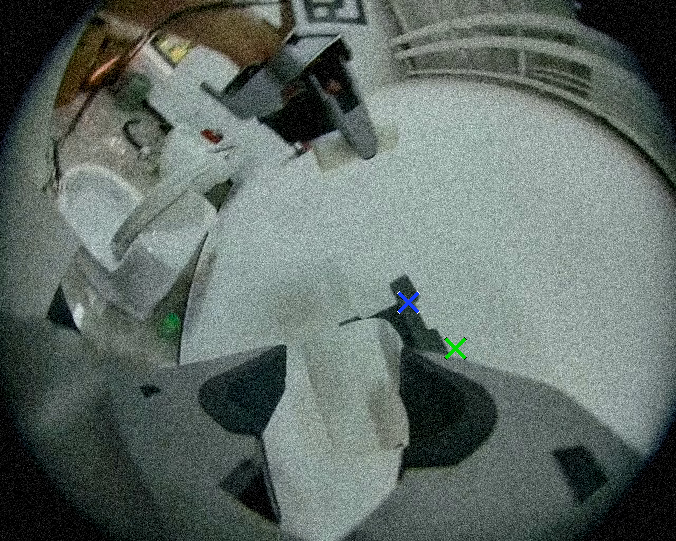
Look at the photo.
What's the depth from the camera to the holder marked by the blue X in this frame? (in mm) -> 138 mm
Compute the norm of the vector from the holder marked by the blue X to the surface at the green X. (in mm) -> 113 mm
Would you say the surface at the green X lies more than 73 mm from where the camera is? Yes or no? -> yes
